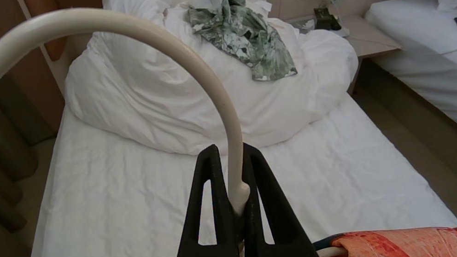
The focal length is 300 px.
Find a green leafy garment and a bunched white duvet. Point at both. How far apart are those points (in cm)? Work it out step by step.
Green leafy garment: at (243, 37), depth ≈ 90.6 cm
Bunched white duvet: at (166, 100), depth ≈ 97.8 cm
Gap across the image ≈ 30.1 cm
Depth gap = 97.8 - 90.6 = 7.2 cm
Straight-line distance = √(gap across the image² + depth gap²) = √(30.1² + 7.2²) = 30.9 cm
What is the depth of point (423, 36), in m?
1.468
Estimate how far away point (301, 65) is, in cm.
101.3
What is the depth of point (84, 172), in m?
1.048
